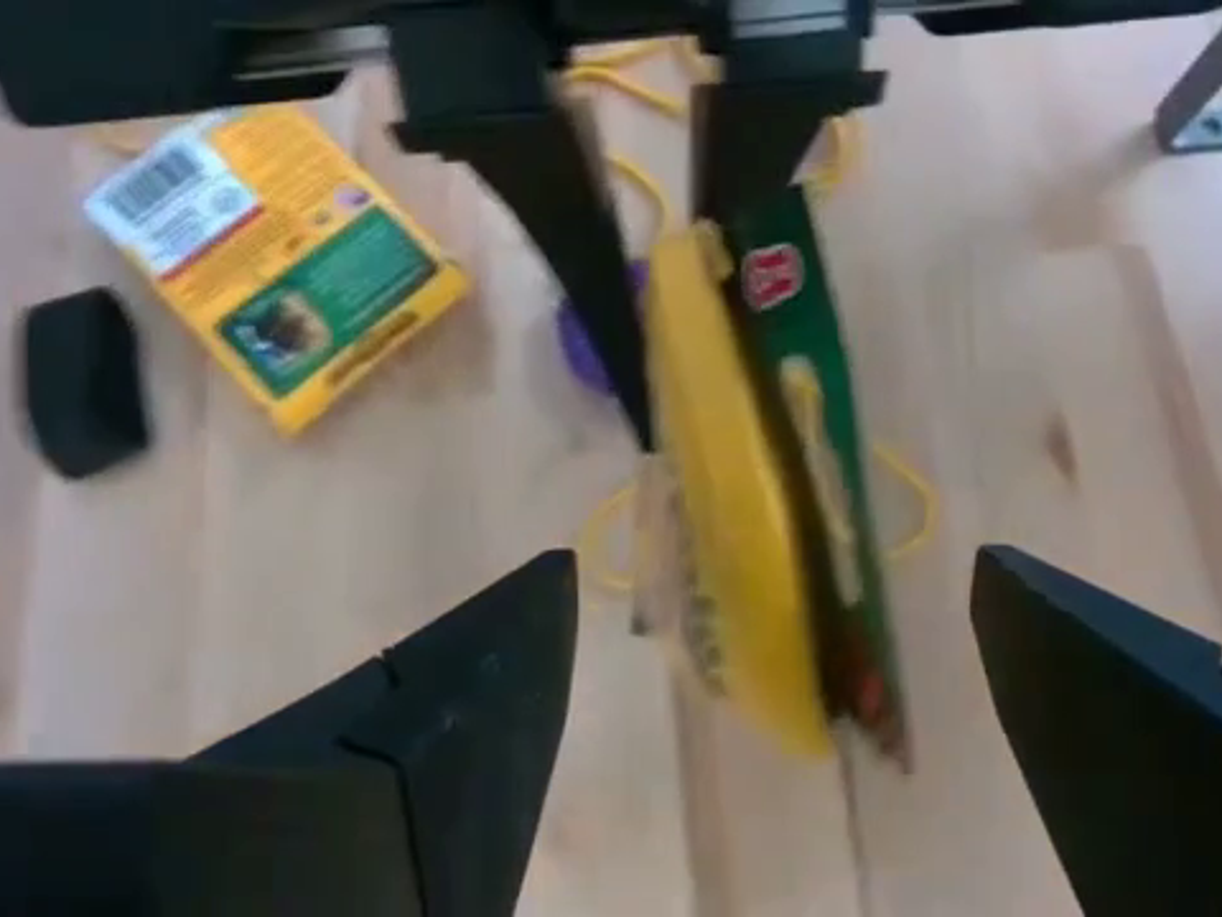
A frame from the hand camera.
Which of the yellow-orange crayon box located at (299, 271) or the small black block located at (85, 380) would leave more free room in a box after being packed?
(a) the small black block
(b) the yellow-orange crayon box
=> a
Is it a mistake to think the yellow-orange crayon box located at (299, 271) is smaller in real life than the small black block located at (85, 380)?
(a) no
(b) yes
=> b
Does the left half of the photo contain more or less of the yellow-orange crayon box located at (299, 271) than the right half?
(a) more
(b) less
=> a
